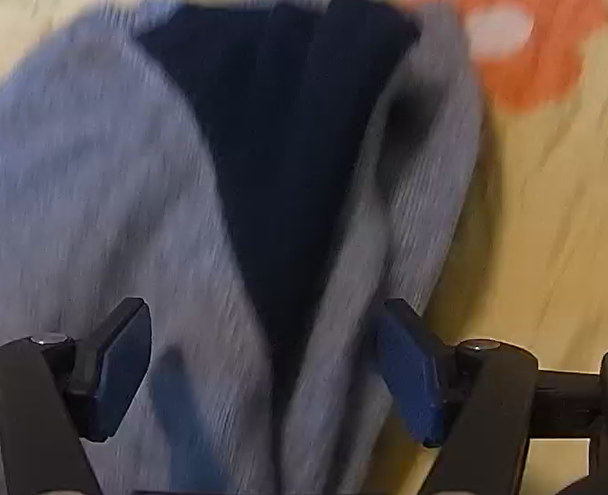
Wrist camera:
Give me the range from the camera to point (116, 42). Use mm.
Around 274 mm.

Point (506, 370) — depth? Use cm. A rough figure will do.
Around 9 cm.

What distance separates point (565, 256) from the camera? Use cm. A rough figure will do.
Around 19 cm.

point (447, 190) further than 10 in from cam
Nope.

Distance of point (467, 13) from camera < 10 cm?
Nope.

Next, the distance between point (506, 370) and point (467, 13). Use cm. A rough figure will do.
Around 22 cm.

